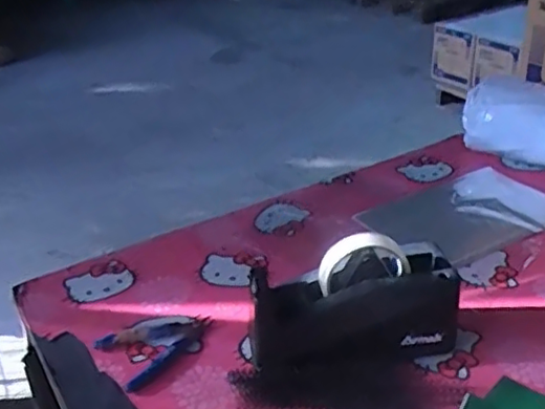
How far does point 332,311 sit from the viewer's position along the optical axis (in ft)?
2.10

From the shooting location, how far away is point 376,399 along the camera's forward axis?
2.115 feet

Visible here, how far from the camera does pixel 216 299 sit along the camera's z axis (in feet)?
2.60

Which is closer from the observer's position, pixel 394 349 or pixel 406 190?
pixel 394 349

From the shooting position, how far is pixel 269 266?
0.82m

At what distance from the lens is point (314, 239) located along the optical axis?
0.89 m

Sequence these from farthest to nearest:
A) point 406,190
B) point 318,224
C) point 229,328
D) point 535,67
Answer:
point 535,67 → point 406,190 → point 318,224 → point 229,328

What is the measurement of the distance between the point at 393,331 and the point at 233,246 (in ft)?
0.97

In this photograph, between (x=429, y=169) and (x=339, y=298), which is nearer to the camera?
(x=339, y=298)

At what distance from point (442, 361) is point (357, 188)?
0.39 m

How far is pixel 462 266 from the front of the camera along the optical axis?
797mm

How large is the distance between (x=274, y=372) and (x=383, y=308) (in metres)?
0.12

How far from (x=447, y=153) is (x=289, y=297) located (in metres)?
0.54

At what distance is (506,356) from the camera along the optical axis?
0.67 metres

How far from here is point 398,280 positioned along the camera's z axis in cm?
63.5

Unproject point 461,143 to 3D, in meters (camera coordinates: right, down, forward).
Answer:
(0.318, -0.103, 1.118)

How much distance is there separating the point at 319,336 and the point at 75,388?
0.25m

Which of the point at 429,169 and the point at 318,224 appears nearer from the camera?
the point at 318,224

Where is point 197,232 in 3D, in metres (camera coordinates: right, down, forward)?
(-0.101, 0.038, 0.903)

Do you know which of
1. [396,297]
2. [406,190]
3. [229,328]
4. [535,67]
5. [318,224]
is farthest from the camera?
[535,67]

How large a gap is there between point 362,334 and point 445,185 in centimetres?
43.8

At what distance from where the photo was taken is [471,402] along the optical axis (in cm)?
52.9

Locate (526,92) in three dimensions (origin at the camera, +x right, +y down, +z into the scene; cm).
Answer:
(39.9, -17.5, 104.0)
